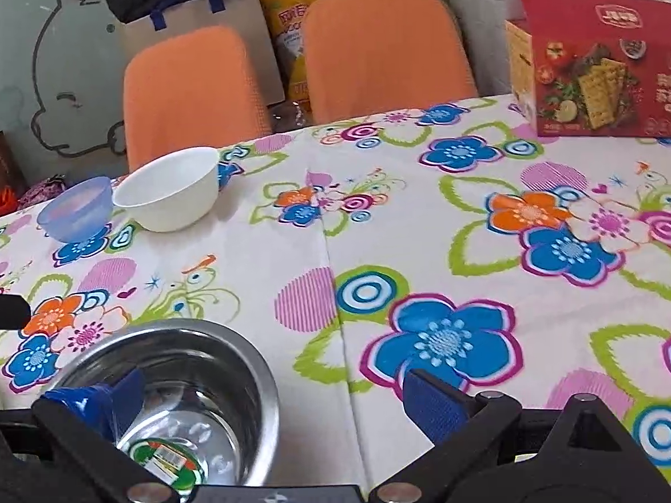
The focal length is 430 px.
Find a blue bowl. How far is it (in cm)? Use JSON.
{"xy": [79, 213], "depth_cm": 41.3}
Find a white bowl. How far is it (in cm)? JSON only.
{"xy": [165, 200], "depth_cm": 36.2}
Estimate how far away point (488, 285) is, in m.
0.243
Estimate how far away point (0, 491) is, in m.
0.047
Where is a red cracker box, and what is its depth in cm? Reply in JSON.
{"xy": [597, 63], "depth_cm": 29.8}
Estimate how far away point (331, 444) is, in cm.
19.2
